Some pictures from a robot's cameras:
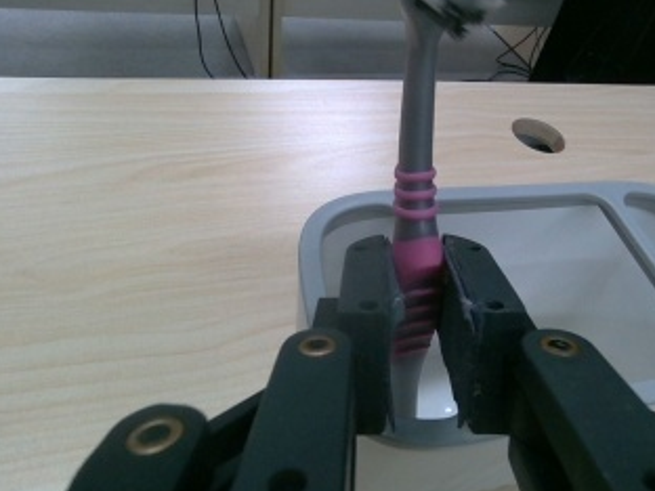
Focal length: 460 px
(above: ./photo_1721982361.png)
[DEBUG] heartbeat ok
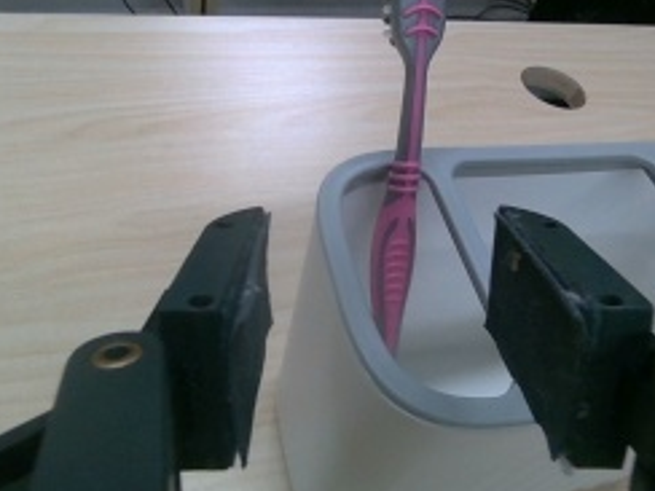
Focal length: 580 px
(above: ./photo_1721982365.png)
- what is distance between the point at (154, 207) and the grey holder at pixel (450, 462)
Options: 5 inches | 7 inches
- 7 inches
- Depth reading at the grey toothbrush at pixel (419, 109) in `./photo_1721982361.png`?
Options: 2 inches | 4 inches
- 4 inches
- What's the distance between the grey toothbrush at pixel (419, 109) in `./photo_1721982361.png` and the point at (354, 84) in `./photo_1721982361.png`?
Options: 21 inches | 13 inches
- 13 inches
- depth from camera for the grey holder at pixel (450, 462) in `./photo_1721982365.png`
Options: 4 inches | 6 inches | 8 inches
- 6 inches
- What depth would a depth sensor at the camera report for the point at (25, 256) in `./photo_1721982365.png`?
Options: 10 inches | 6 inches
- 10 inches
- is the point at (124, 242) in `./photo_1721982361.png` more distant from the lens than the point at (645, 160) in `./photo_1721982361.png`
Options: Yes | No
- No
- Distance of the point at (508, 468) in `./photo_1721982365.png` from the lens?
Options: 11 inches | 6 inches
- 6 inches
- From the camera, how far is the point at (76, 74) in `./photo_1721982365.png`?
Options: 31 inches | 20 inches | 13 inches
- 13 inches
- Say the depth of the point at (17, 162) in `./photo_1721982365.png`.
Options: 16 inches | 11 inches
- 11 inches
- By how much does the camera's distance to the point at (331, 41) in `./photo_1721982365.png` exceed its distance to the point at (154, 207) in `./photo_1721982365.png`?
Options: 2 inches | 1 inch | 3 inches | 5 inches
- 5 inches
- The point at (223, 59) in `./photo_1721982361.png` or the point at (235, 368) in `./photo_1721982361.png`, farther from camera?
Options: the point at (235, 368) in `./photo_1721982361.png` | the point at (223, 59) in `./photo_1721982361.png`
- the point at (223, 59) in `./photo_1721982361.png`
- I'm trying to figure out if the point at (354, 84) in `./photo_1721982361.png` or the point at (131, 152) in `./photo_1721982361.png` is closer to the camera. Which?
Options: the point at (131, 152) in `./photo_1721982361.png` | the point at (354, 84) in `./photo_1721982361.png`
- the point at (131, 152) in `./photo_1721982361.png`
